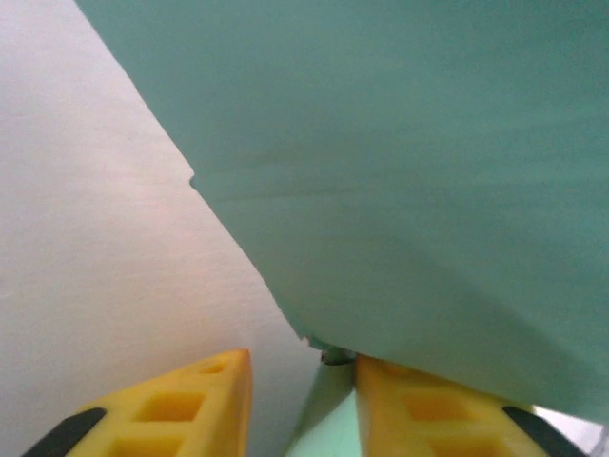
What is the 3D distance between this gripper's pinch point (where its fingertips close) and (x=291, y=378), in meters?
0.022

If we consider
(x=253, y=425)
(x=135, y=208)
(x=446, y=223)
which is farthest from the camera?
(x=253, y=425)

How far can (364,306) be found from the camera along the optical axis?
7.2cm

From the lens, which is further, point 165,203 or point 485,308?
point 165,203

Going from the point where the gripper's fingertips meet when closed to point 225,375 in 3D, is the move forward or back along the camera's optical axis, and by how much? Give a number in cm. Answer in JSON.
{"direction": "back", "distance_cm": 1.8}

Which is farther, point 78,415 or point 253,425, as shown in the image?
point 253,425

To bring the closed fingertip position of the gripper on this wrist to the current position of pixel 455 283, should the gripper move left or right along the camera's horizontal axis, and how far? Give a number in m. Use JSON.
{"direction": "right", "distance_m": 0.022}

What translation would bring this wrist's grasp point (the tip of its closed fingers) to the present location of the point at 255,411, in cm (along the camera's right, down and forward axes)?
(-1.5, 1.8, 1.3)

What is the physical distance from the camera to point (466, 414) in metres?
0.064

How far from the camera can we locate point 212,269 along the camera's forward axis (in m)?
0.088

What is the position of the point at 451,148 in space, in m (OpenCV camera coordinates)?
(0.019, -0.010, 0.047)

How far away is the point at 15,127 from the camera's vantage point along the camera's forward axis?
60 millimetres

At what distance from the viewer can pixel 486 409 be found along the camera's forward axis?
0.063 metres

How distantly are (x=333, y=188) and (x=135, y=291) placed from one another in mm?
48

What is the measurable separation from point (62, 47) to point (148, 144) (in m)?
0.020

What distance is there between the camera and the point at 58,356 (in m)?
0.072

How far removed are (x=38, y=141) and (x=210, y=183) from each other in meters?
0.030

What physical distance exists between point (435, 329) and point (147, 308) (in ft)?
0.192

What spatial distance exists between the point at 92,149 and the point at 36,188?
11 millimetres

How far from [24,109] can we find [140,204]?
2.4 centimetres

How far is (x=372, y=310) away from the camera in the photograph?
0.071m

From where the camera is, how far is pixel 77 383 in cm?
7.5

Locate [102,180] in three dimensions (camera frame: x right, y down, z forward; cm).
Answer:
(-3.7, -0.9, 6.9)

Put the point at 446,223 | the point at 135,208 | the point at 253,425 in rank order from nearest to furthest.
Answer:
the point at 446,223
the point at 135,208
the point at 253,425

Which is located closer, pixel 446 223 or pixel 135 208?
pixel 446 223

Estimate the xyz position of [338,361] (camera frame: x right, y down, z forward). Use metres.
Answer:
(0.009, 0.032, 0.091)

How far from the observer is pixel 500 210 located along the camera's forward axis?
0.047 metres
